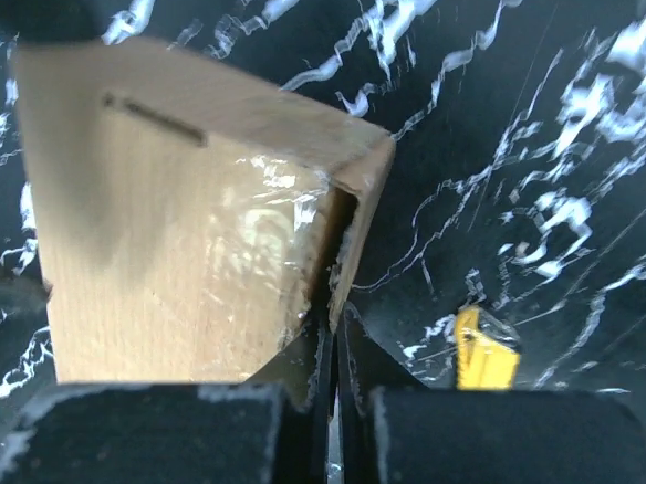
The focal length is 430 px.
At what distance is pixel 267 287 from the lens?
0.113m

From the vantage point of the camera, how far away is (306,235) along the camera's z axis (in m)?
0.104

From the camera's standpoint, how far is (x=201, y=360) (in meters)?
0.132

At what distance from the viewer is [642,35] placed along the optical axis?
7.82 inches

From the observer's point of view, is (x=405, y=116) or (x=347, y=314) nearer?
(x=347, y=314)

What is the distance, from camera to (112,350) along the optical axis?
14.7 cm

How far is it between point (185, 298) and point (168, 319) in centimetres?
1.1

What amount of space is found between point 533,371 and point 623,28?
0.563 ft

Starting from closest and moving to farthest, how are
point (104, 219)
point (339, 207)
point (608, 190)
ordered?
point (339, 207)
point (104, 219)
point (608, 190)

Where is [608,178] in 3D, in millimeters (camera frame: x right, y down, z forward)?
(139, -31, 204)

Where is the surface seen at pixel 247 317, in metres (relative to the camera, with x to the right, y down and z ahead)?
(-0.021, 0.021, 0.119)

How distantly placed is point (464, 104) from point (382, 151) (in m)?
0.110

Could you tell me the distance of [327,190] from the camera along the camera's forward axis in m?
0.099

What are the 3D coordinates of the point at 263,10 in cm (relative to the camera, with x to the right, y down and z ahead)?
(-3.1, -12.1, 22.9)

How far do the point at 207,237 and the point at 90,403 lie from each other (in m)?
0.083

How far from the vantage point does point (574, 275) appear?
0.209m

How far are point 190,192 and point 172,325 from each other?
4.4cm

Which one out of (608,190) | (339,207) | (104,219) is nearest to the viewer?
(339,207)

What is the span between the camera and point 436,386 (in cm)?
7.5

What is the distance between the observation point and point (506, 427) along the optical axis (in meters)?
0.031

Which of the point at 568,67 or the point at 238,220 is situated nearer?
the point at 238,220

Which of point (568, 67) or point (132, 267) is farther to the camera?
point (568, 67)
